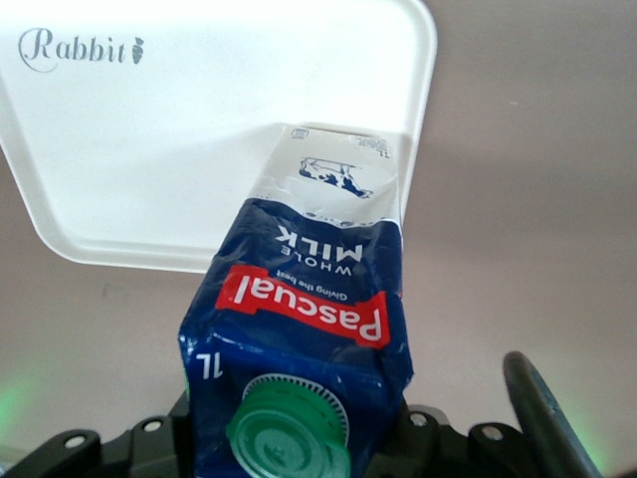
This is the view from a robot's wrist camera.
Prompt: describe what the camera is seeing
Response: A close-up of an upside-down-looking milk carton with a green cap at the gripper, with a white tray marked Rabbit behind it on a plain grayish surface.

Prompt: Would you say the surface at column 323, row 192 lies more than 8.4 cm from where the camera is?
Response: yes

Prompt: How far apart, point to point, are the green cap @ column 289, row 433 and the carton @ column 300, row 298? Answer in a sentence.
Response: They're about 4.1 cm apart.

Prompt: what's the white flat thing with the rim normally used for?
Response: It's a tray, normally used for carrying or holding items such as food and drinks.

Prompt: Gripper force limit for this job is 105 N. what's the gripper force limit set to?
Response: The gripper force limit is 105 N.

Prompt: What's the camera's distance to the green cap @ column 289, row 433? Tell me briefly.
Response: Depth: 10.4 cm.

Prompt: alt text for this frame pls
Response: A blue and white Pascual milk carton held by a black gripper over a white tray.

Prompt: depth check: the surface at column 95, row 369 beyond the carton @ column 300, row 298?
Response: yes

